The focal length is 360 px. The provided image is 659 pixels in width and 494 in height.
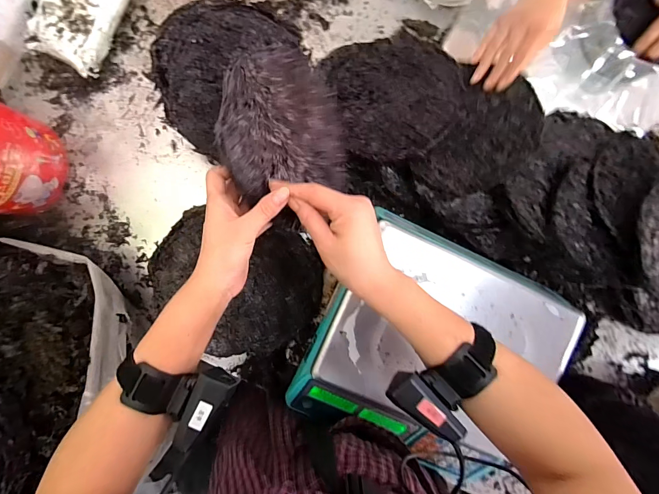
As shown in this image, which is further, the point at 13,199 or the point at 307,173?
the point at 13,199

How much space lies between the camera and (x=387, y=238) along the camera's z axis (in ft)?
1.624

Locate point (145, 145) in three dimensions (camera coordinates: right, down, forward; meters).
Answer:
(-0.315, -0.174, 0.583)

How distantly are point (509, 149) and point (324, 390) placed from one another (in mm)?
445

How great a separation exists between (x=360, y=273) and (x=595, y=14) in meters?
0.683

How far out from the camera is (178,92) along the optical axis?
19.01 inches

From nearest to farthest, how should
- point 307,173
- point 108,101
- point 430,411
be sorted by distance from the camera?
1. point 430,411
2. point 307,173
3. point 108,101

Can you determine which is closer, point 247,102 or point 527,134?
point 247,102

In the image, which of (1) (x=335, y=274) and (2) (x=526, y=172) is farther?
(2) (x=526, y=172)

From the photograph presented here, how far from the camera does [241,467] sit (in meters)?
0.451

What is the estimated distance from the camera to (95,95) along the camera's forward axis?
564 mm

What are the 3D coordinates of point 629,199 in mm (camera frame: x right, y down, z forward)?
(404, -65, 513)

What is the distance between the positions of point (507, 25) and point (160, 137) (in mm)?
559

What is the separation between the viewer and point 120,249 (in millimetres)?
585

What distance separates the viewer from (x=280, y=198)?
32.9 cm

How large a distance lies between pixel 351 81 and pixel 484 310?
40.6cm

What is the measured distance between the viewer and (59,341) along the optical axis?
461mm

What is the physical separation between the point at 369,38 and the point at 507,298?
0.492m

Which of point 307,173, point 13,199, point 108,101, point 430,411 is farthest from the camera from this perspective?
point 108,101

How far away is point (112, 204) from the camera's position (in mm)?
578

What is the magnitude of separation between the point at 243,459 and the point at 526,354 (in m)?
0.409

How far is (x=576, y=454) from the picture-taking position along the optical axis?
29.3 cm

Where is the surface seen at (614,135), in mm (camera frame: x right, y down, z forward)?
(419, -165, 558)
